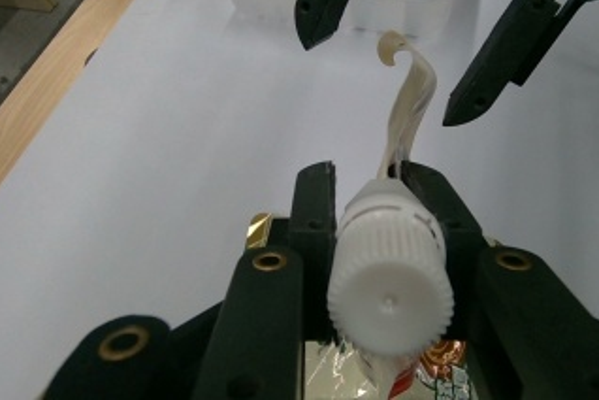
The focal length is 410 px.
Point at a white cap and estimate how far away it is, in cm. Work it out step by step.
Location: (388, 295)
Edges: (332, 267), (443, 267)
Size in the image = 443 - 332 = 111 px
Real size ≈ 1.9 cm
Distance from the camera = focal length * real size / size in the image = 410 * 1.9 / 111 = 7.0 cm
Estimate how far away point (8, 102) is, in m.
0.424
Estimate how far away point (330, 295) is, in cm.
7.2
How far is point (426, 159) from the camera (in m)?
0.318
